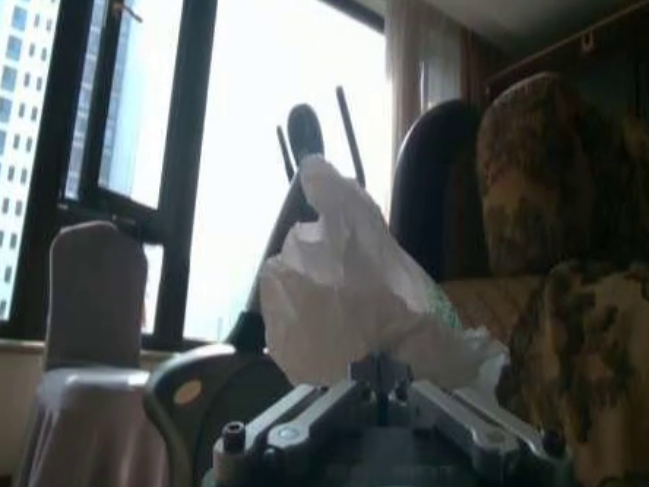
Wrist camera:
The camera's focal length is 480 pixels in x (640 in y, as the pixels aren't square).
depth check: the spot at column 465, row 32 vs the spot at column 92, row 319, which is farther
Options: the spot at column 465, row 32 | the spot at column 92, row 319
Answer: the spot at column 465, row 32
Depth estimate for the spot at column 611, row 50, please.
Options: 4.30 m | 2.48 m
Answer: 2.48 m
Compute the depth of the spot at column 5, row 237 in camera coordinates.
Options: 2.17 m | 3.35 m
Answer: 2.17 m
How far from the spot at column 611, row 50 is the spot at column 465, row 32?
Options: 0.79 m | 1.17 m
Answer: 1.17 m
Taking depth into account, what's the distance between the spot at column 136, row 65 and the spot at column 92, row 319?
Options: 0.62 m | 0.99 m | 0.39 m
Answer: 0.99 m
